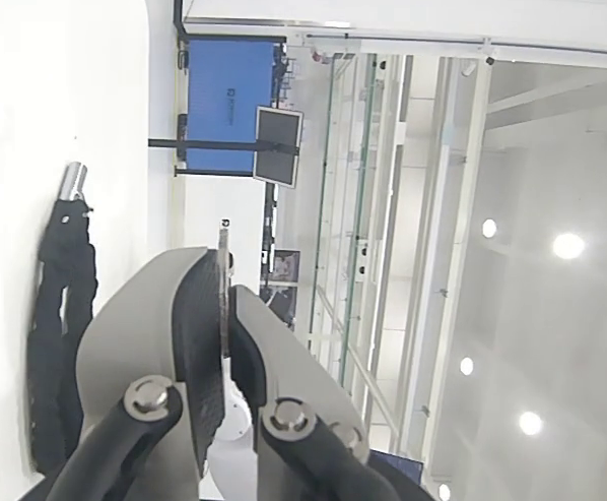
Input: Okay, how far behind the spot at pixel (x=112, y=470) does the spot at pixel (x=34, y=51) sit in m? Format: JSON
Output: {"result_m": 0.30}
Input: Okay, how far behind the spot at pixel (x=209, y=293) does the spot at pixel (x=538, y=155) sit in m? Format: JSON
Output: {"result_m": 5.27}
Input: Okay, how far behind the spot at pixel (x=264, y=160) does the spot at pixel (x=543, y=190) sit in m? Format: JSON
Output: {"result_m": 2.55}
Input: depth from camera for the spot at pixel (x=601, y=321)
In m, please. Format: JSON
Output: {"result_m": 4.70}
